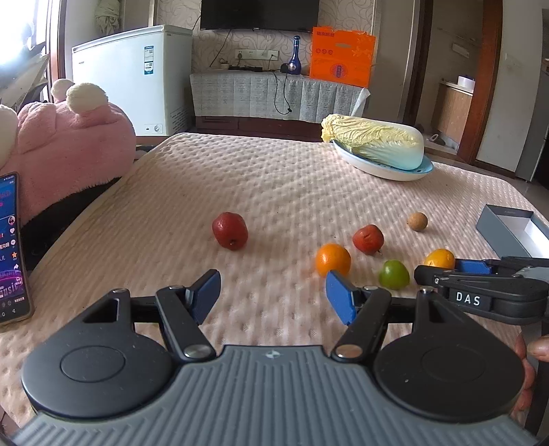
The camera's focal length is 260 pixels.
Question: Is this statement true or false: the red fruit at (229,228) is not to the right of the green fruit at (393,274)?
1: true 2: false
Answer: 1: true

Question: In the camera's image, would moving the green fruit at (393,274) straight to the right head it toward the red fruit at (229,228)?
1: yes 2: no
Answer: 2: no

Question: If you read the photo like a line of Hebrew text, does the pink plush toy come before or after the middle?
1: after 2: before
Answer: 1: after

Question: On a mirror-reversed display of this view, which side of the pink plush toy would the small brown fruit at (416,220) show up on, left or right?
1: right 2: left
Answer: 2: left

